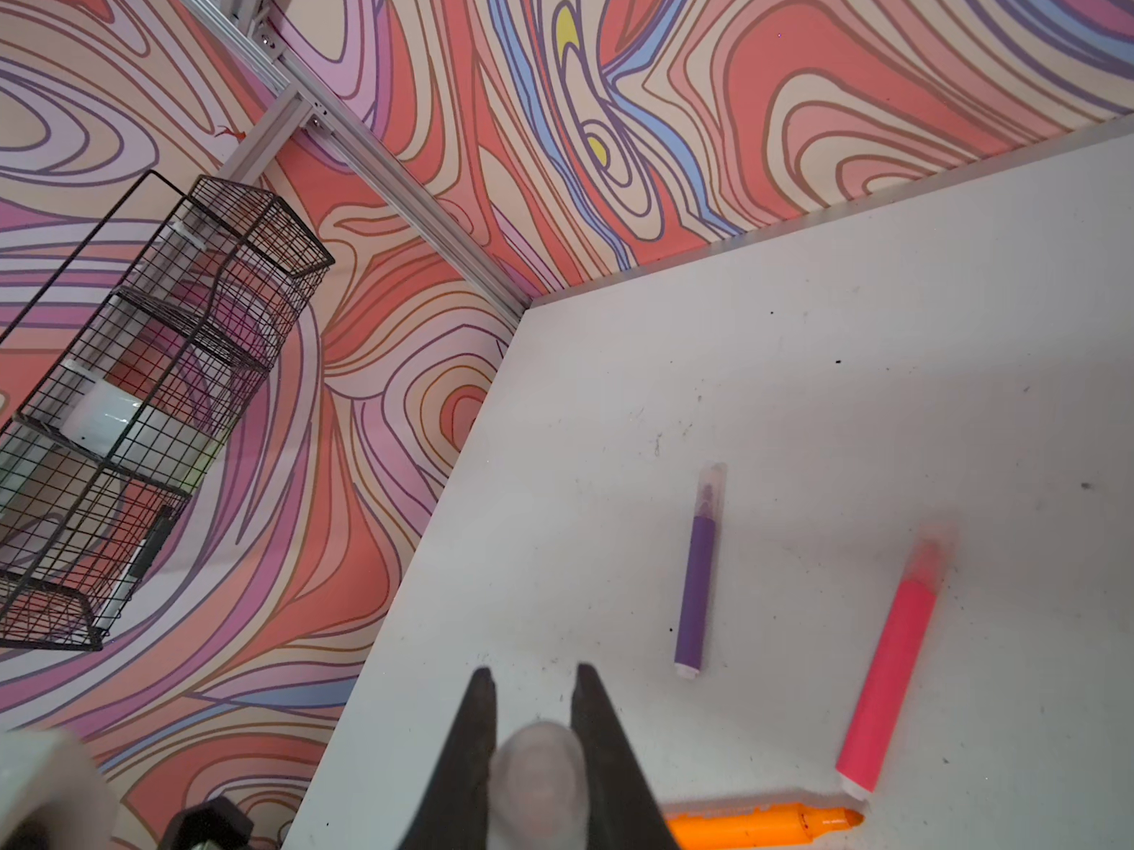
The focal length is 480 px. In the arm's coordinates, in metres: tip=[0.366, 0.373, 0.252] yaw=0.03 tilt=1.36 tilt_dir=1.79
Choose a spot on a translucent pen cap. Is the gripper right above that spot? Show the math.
Translucent pen cap: pixel (538, 771)
Where the gripper would land: (874, 843)
Gap right in the image ≈ 0.016 m (as if seen from straight overhead; perspective puts the point's pixel left of the landing spot)
Gap up in the image ≈ -0.018 m (as if seen from straight overhead; perspective puts the point's pixel above the landing spot)
Image right, in the arm's axes = (cos(yaw), sin(yaw)) = (cos(0.03), sin(0.03)) = (1.000, 0.030)
Image up, in the arm's axes = (-sin(yaw), cos(yaw)) = (-0.030, 1.000)
Move = gap right * image right + gap up * image up = 0.016 * (1.000, 0.030) + (-0.018) * (-0.030, 1.000) = (0.017, -0.018) m
New position = tip + move = (0.366, 0.373) + (0.017, -0.018) = (0.383, 0.355) m
Distance to move = sqrt(0.017^2 + (-0.018)^2) = 0.025 m
Lined up (within 0.02 m)? 0.025 >= 0.02, so no
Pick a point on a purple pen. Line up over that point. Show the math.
Purple pen: pixel (698, 584)
Where the gripper would land: (874, 843)
Gap right in the image ≈ -0.042 m
Gap up in the image ≈ 0.128 m
Image right, in the arm's axes = (cos(yaw), sin(yaw)) = (cos(0.03), sin(0.03)) = (1.000, 0.030)
Image up, in the arm's axes = (-sin(yaw), cos(yaw)) = (-0.030, 1.000)
Move = gap right * image right + gap up * image up = -0.042 * (1.000, 0.030) + 0.128 * (-0.030, 1.000) = (-0.046, 0.127) m
New position = tip + move = (0.366, 0.373) + (-0.046, 0.127) = (0.320, 0.500) m
Distance to move = sqrt((-0.046)^2 + 0.127^2) = 0.135 m
Lined up before moving (within 0.02 m)? 0.135 >= 0.02, so no
